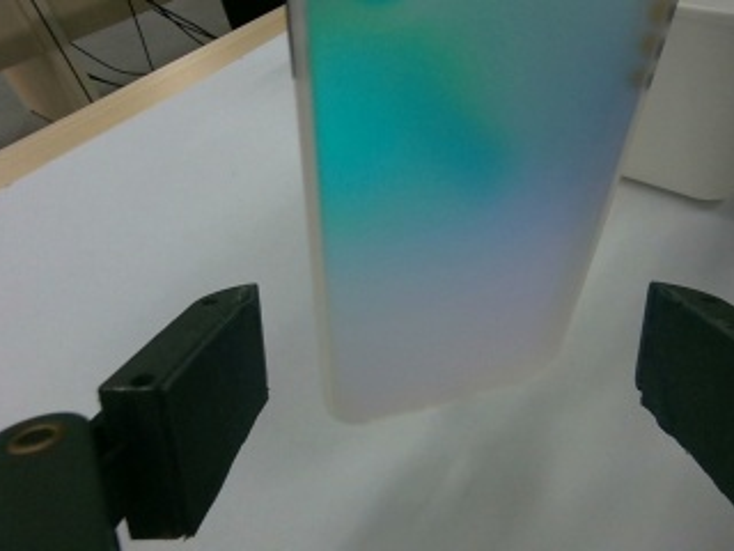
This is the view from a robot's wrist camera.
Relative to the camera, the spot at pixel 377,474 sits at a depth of 17.9 centimetres.
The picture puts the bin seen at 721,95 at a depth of 19.9 centimetres.
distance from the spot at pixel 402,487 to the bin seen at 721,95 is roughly 20.8 centimetres
